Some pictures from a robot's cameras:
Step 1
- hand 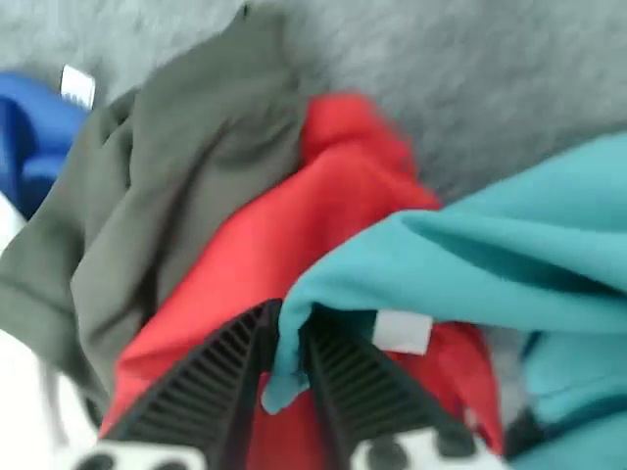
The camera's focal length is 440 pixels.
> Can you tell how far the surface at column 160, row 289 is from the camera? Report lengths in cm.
14.8 centimetres
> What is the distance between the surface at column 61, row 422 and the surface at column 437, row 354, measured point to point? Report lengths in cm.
15.3 centimetres
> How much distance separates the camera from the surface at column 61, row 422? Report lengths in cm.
18.1 centimetres
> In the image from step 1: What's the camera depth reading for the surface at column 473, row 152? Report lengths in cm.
16.8 centimetres
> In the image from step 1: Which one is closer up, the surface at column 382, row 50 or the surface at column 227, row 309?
the surface at column 227, row 309
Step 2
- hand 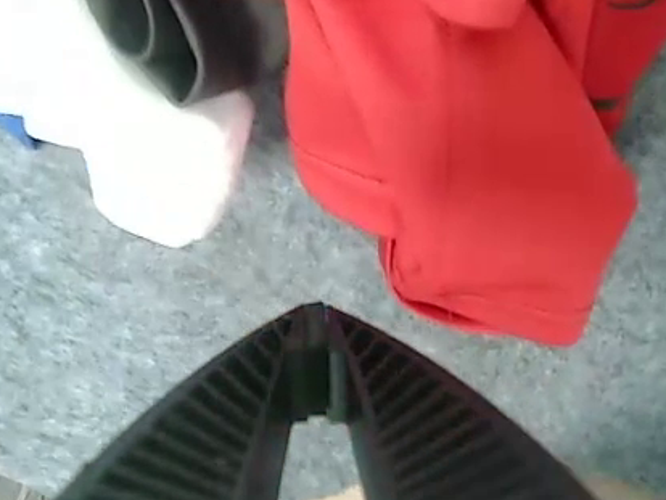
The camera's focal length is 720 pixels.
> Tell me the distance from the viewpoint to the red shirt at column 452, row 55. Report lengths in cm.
15.3 centimetres
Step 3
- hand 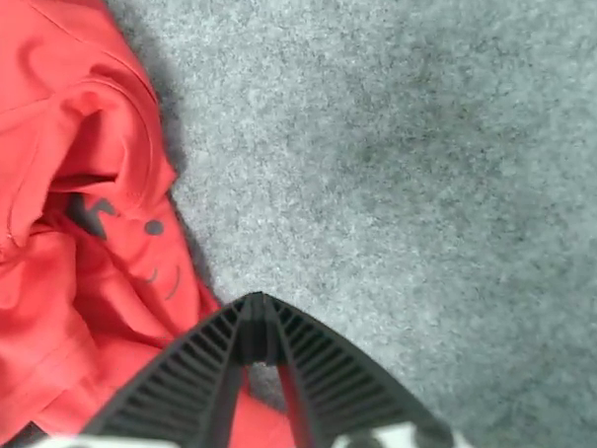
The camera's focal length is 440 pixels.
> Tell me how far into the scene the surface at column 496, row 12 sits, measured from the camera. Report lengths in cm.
20.7 centimetres
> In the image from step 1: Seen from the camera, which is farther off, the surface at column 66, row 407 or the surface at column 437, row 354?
the surface at column 66, row 407
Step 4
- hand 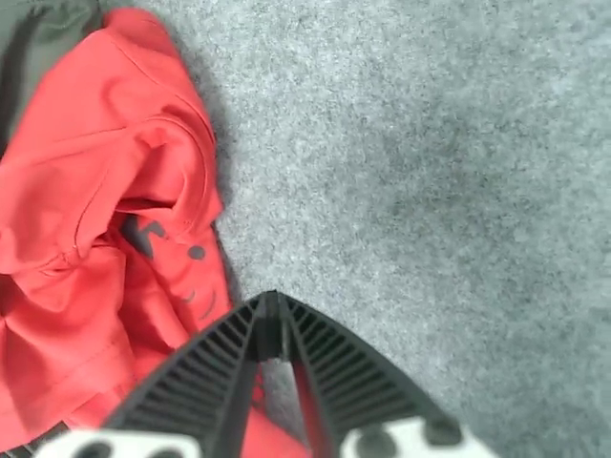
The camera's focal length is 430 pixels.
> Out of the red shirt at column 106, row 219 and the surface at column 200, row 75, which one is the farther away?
the surface at column 200, row 75
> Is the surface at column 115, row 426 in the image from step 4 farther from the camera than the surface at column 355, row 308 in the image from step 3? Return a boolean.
false
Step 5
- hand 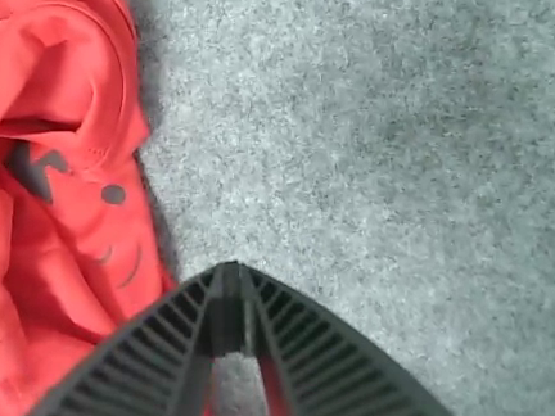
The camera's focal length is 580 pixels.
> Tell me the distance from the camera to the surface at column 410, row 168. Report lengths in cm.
22.7 centimetres
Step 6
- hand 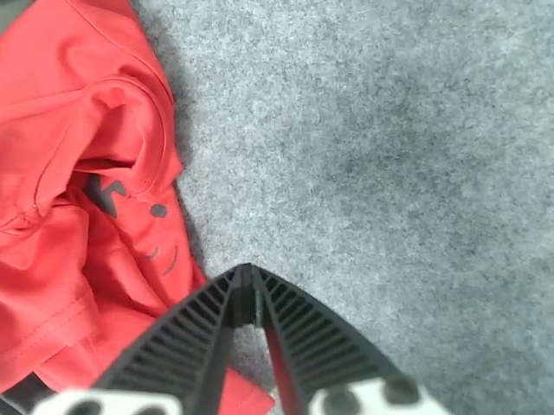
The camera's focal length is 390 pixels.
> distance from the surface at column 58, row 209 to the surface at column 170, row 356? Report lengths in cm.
14.8 centimetres
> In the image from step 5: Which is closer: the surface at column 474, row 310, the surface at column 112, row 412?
the surface at column 112, row 412
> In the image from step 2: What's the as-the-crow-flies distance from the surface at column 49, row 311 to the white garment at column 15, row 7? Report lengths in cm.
10.8 centimetres
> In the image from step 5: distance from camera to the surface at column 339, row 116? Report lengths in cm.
23.0 centimetres
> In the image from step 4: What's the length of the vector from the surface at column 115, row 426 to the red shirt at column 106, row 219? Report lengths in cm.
13.2 centimetres
